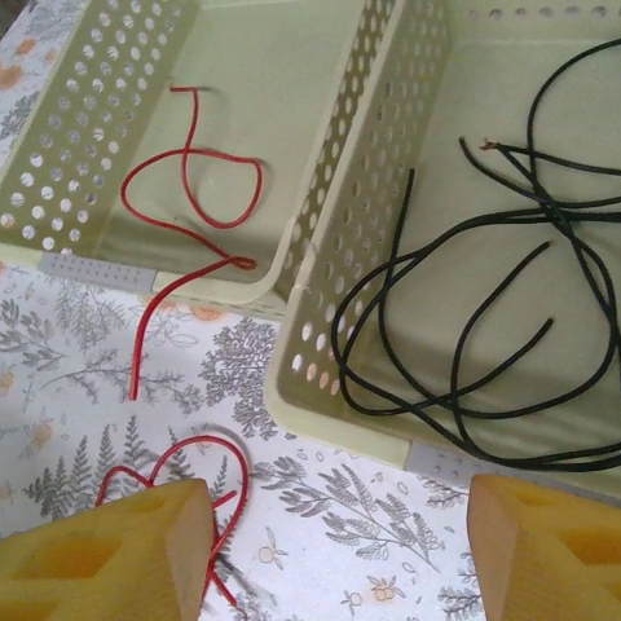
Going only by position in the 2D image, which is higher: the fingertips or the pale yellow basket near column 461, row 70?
the pale yellow basket near column 461, row 70

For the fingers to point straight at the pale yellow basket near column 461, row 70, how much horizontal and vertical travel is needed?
right by 3.3in / up by 2.9in

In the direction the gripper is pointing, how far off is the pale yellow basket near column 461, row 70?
11.6in

